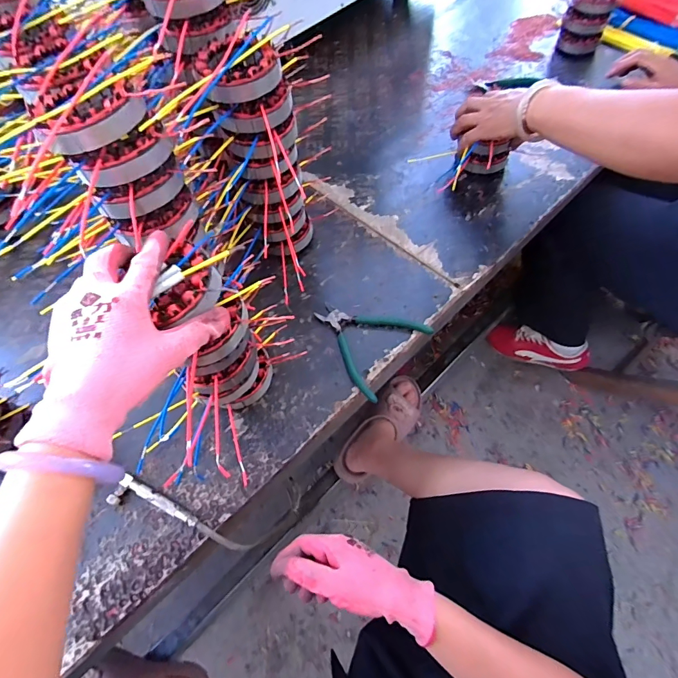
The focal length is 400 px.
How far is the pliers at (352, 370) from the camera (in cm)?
51.1
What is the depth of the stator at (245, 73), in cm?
40.6
